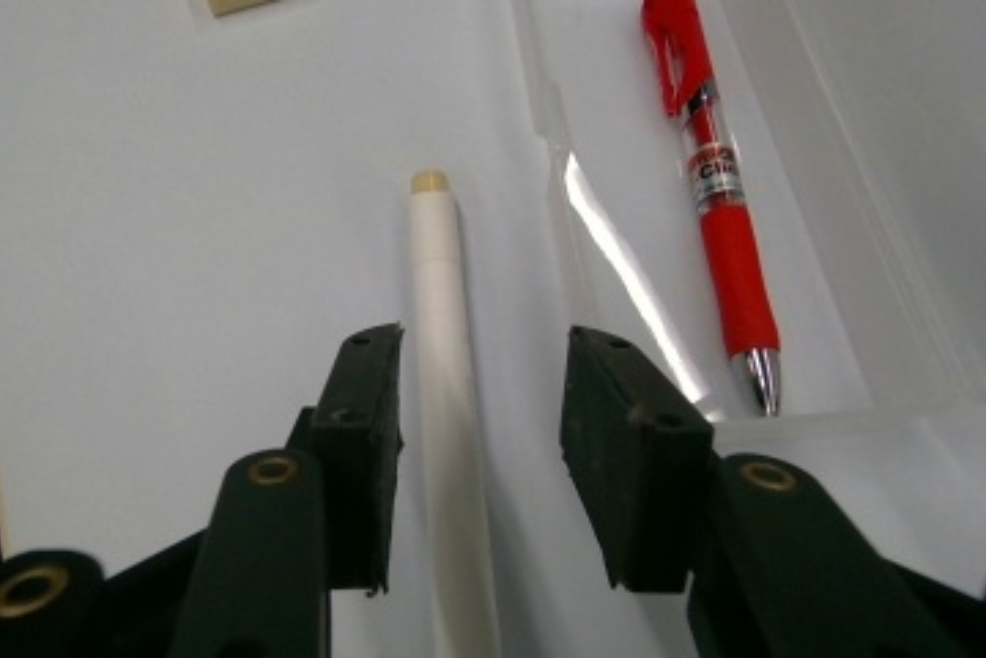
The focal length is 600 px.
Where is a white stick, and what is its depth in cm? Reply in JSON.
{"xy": [461, 599], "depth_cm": 12.1}
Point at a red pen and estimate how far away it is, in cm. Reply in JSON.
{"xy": [760, 355], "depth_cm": 13.6}
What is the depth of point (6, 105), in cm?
18.9
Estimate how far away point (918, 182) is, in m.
0.162
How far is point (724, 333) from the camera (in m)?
0.143
